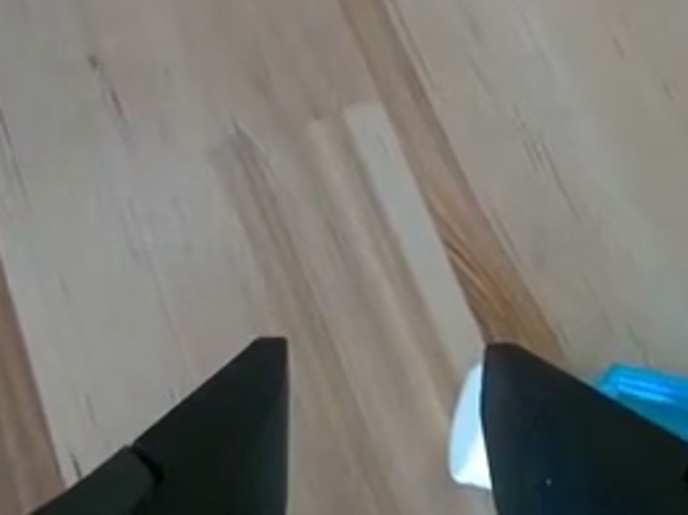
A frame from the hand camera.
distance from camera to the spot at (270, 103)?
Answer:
That's 19.0 cm.
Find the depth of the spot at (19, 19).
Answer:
18.8 cm or so.
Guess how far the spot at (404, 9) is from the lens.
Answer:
Roughly 20.0 cm.
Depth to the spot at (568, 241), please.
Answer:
The depth is 18.8 cm.
